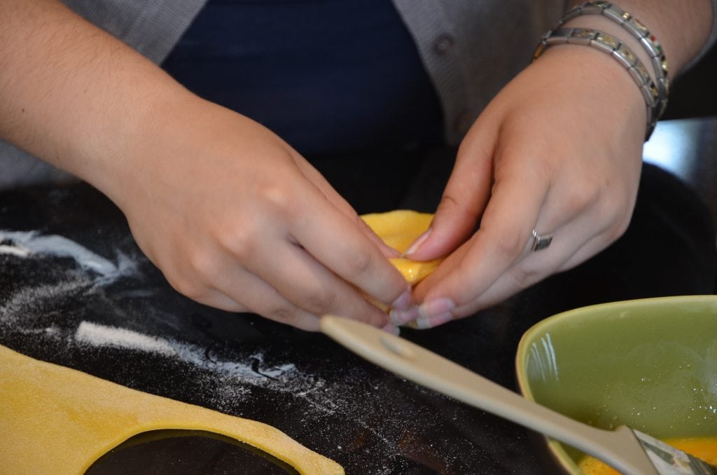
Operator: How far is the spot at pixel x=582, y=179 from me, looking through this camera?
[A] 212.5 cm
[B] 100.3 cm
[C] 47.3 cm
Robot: C
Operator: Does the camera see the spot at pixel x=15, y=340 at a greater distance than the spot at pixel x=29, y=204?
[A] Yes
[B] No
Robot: B
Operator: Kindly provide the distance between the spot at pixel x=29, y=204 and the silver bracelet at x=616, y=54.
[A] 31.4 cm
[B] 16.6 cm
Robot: A
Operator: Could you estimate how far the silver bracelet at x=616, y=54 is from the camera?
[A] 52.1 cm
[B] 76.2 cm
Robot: A
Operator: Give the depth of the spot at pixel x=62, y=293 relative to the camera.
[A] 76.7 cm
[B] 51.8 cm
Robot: B
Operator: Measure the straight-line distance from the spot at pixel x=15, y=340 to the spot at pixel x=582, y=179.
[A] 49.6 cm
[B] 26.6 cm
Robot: B
